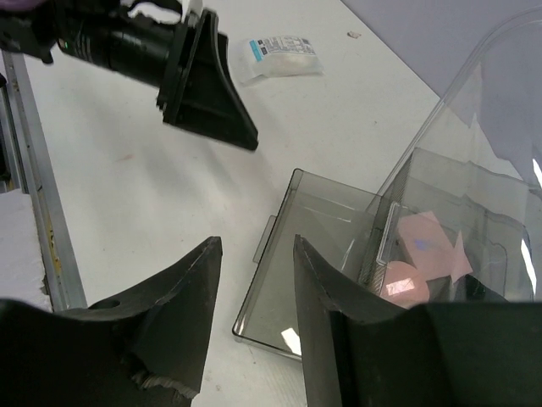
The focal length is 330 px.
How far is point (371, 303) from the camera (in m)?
0.078
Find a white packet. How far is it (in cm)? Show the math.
Location: (286, 55)
Endpoints: (233, 62), (314, 52)
Size in pixels = √((314 − 233)² + (62 − 52)²) = 82 px
Real size ≈ 15.7 cm
Distance = focal length × real size / size in pixels = 330 × 15.7 / 82 = 63.2 cm
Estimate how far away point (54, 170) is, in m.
0.494
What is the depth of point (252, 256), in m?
0.455
